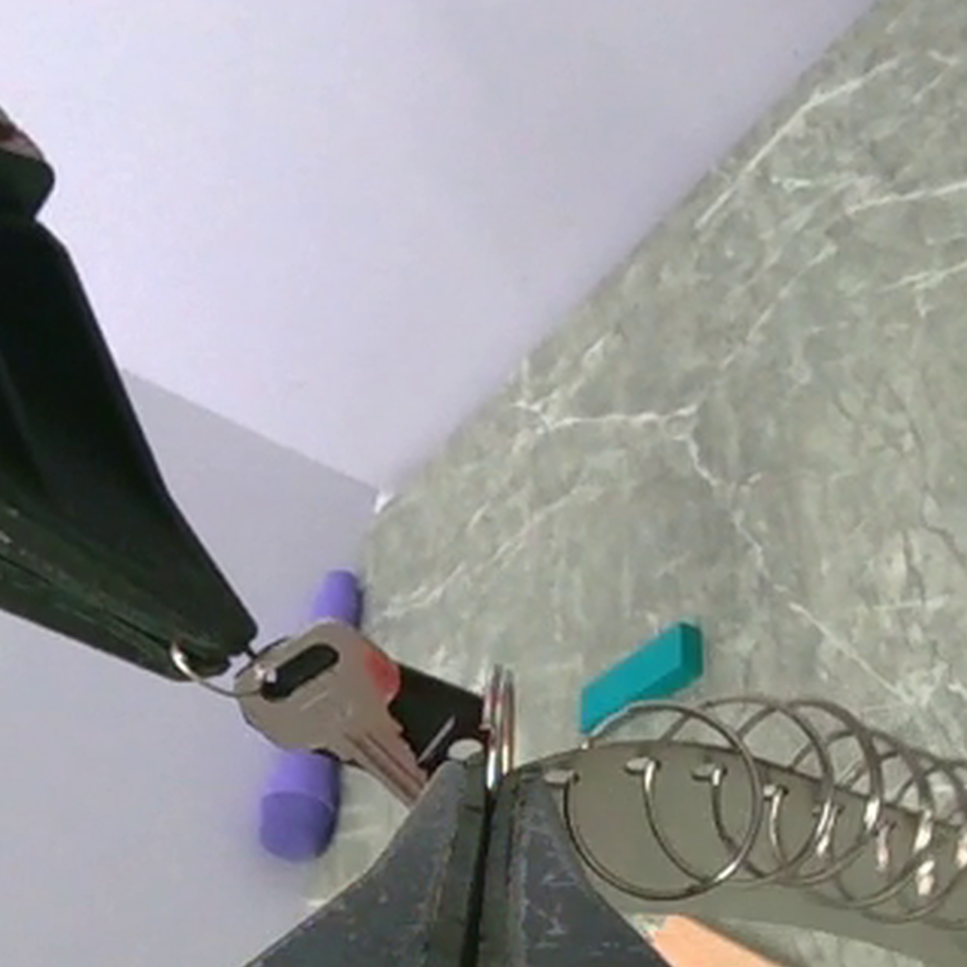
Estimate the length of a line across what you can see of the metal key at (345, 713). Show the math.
Actual size ≈ 1.9 cm
Edges: (327, 754), (375, 649)
Apparent size = √((375 − 327)² + (754 − 649)²) = 115 px
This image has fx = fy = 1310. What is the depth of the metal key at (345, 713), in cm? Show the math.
Distance from the camera = focal length × actual size / apparent size = 1310 × 1.9 / 115 = 21.6 cm
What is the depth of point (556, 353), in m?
0.860
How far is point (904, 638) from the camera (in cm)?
49.0
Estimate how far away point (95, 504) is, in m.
0.200
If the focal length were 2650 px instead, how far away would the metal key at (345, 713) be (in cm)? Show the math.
Distance from the camera = focal length × actual size / apparent size = 2650 × 1.9 / 115 = 43.8 cm
